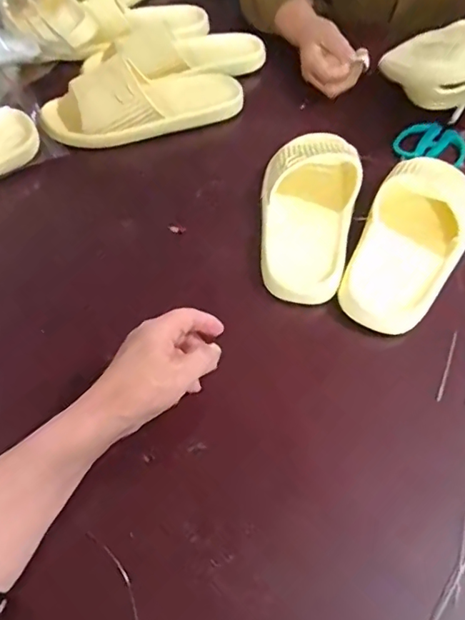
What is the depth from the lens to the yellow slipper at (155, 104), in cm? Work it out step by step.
Edge pixels: (41, 126), (237, 80)
True size across the line of sight ≈ 26.4 cm
Size in pixels = √((237 - 41)² + (126 - 80)²) = 201 px
Focal length ≈ 510 px
Distance from the camera = focal length × true size / size in pixels = 510 × 26.4 / 201 = 67.0 cm
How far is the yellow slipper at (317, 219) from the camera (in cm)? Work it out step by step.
Edge pixels: (323, 132), (288, 302)
True size across the line of sight ≈ 18.5 cm
Size in pixels = √((323 - 288)² + (302 - 132)²) = 174 px
Distance from the camera = focal length × true size / size in pixels = 510 × 18.5 / 174 = 54.2 cm
